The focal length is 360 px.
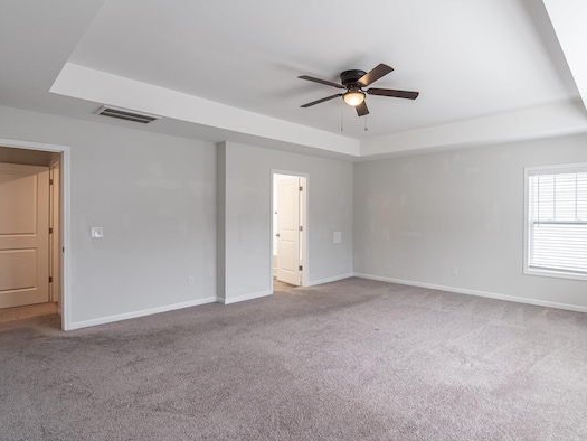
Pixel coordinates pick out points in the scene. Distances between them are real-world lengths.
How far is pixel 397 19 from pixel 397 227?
15.2ft

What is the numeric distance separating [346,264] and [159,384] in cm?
503

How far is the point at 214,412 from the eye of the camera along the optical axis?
2481 mm

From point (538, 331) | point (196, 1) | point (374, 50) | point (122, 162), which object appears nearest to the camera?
point (196, 1)

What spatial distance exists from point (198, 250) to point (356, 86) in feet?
10.8

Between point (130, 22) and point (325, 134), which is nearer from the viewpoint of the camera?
point (130, 22)

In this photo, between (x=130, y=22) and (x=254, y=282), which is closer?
(x=130, y=22)

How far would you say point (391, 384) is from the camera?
2804 mm

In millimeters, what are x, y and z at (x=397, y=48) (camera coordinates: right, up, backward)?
(889, 1460, -2988)

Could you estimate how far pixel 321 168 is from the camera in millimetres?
6851

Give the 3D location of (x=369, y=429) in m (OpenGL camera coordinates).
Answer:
(0.48, -1.31, -2.23)

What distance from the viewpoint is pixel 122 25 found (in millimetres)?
2742

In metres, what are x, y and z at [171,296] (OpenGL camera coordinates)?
(-1.69, -1.06, -5.17)

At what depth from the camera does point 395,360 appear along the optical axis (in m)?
3.25

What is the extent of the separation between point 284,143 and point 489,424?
4.42 meters

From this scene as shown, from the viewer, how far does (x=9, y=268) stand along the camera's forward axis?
5317 millimetres

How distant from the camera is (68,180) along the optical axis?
4.34m

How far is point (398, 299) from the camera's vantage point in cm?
553

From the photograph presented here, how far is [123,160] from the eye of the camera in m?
4.70

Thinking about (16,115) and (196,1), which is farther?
(16,115)

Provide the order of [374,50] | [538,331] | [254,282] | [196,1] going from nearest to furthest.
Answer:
[196,1] < [374,50] < [538,331] < [254,282]

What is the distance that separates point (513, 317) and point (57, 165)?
648 cm

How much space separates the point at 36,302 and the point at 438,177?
6.62 m
